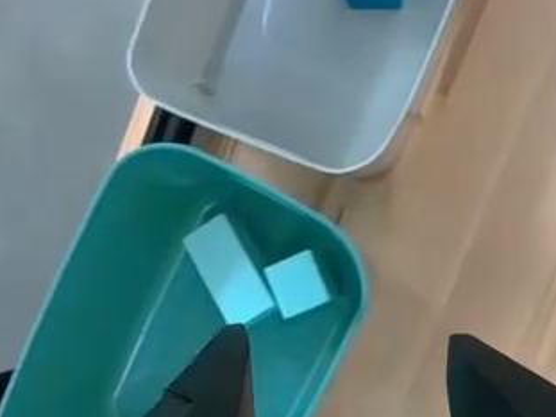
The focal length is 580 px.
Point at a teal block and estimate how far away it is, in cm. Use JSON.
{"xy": [297, 285], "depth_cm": 31.3}
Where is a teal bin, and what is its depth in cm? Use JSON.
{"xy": [131, 317], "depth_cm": 35.5}
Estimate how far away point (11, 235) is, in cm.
143.4
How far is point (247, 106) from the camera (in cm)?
35.1
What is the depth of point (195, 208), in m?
0.347
